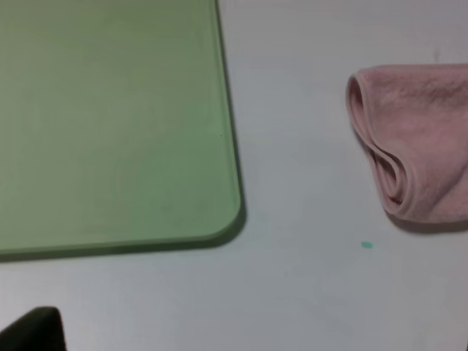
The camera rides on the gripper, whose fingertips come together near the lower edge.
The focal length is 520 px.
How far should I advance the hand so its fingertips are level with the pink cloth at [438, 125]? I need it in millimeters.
361 millimeters
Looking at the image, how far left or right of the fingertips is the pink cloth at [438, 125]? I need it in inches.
right: 6.7 inches
